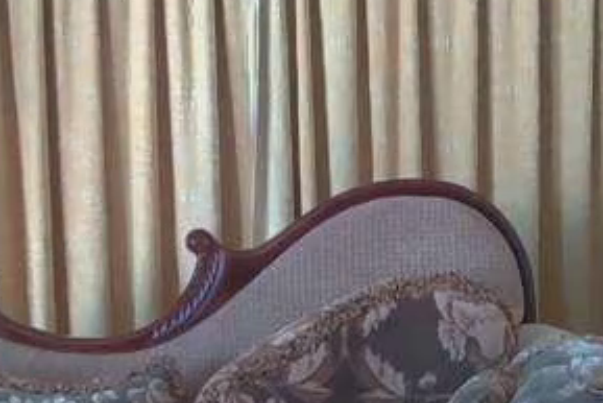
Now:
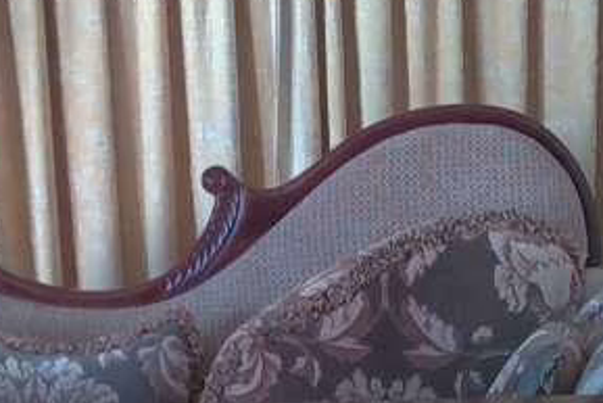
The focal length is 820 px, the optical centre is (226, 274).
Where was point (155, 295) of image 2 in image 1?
[142, 342]
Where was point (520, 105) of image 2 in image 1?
[471, 177]
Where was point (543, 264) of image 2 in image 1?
[480, 320]
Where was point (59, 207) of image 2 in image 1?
[54, 261]
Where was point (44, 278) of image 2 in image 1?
[40, 326]
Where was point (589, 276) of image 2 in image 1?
[523, 331]
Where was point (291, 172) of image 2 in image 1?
[265, 234]
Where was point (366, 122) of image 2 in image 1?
[334, 190]
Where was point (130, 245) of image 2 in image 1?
[119, 297]
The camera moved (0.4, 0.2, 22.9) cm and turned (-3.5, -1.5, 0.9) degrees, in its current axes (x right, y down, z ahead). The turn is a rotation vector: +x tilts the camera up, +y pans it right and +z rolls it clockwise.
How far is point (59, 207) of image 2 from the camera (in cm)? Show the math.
Match in image 1: (54, 261)
Lens distortion: small
Corrected for the turn = (54, 261) rotated by (3.5, 1.5, -0.9) degrees = (75, 214)
Shift in x = 75 - 59 = 16 px
Pixels from centre = 75 - 226 = -151 px
Depth = (focal length × move right - pixels from centre × move ahead) / shift = (820 × 0.4 - (-151) × 22.9) / 16 = (328 - (-3457.9)) / 16 = 3785.9 / 16 = 236.6 cm
